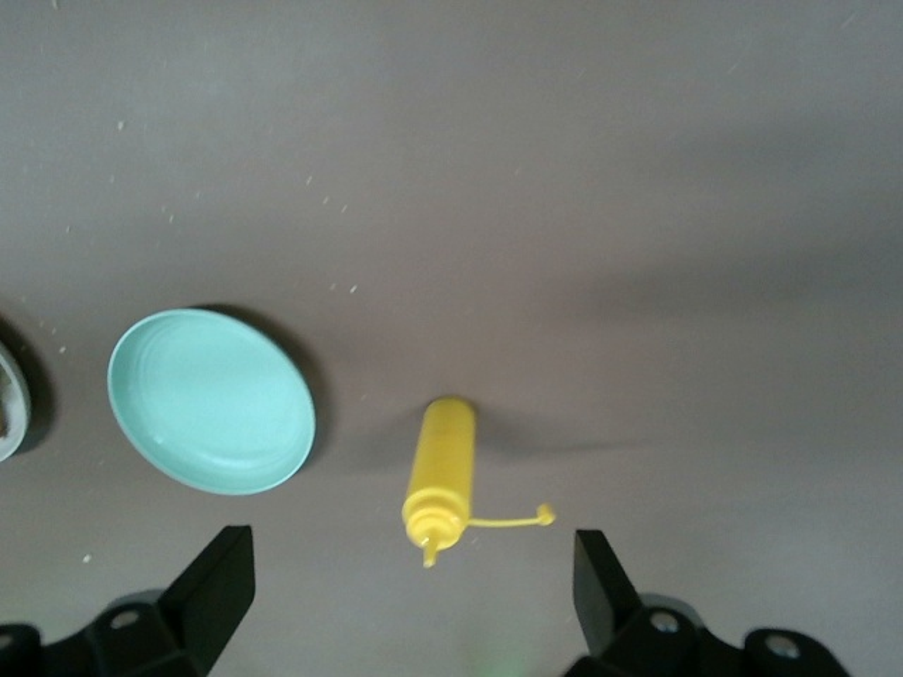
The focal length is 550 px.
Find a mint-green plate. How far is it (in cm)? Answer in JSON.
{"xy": [212, 402], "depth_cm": 53.0}
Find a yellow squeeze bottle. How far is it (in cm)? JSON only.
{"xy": [438, 518], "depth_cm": 37.6}
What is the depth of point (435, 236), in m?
0.445
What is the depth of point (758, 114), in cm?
38.5
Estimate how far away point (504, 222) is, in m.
0.434
